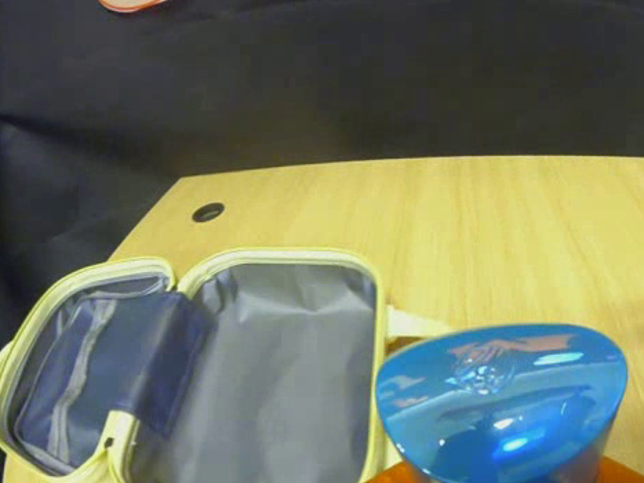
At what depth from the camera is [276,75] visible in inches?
25.12

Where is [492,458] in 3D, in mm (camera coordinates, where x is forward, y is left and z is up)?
(69, -28, -46)

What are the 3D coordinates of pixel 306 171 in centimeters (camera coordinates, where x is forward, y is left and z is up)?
(77.8, 3.2, 13.6)

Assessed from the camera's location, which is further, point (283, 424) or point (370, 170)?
point (370, 170)

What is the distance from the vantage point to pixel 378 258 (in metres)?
0.55

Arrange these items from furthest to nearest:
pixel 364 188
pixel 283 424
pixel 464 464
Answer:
pixel 364 188
pixel 283 424
pixel 464 464

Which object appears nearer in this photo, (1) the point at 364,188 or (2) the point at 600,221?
(2) the point at 600,221

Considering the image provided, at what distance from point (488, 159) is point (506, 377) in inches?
26.93

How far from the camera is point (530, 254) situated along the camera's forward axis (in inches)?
19.04

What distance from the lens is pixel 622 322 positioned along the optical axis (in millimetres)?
363

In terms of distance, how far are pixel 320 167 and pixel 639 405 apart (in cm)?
64.4

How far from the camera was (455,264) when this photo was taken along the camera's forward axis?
0.51 metres

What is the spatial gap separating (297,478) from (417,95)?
57.2 centimetres

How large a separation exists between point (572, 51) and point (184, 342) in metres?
0.64

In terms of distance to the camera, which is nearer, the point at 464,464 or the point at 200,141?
the point at 464,464

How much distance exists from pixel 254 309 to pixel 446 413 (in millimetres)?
425

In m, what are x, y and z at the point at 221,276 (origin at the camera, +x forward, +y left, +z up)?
(0.492, 0.117, -0.042)

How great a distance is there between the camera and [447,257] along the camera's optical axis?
51.8cm

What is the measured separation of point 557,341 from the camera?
0.274 ft

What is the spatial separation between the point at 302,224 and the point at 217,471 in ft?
1.32

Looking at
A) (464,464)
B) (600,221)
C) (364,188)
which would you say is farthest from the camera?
(364,188)

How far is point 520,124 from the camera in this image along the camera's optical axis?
0.61 meters

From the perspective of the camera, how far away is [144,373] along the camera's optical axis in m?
0.36
